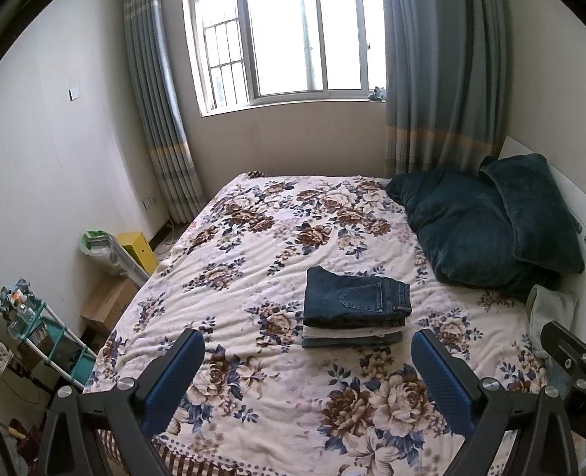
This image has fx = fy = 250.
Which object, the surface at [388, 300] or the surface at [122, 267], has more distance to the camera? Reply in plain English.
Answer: Comparing the surface at [122, 267] and the surface at [388, 300], the more distant object is the surface at [122, 267].
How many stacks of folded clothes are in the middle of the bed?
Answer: One stack
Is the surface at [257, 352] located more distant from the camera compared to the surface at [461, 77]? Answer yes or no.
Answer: no
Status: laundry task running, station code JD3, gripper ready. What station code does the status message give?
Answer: The station code is JD3.
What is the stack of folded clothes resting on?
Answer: The bed
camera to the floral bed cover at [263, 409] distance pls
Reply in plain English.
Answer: Seen from the camera, the floral bed cover at [263, 409] lies at a depth of 56.7 cm.
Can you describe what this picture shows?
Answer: A bedroom with folded dark clothes on a floral-covered bed, dark bedding to the right, a window with grey curtains behind it, and black gripper parts in the foreground.
